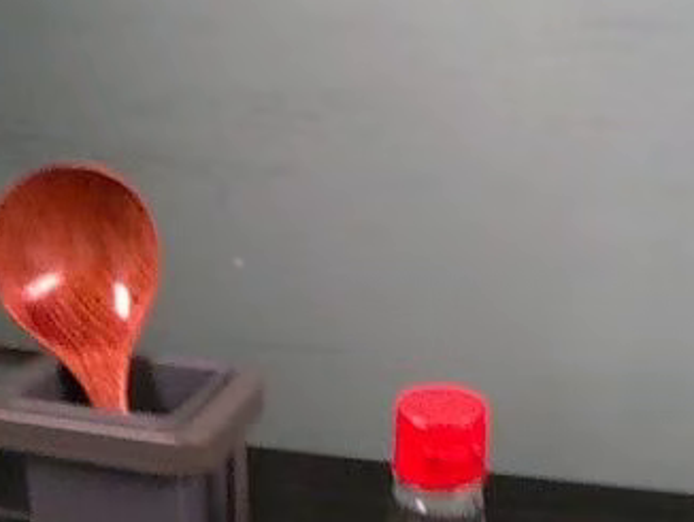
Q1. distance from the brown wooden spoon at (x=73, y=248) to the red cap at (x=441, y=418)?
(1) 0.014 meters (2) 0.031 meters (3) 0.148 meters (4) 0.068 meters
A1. 3

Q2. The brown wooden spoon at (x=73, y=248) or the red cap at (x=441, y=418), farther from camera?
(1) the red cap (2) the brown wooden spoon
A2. 2

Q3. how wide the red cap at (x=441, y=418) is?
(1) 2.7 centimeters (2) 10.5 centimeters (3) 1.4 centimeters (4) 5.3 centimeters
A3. 1

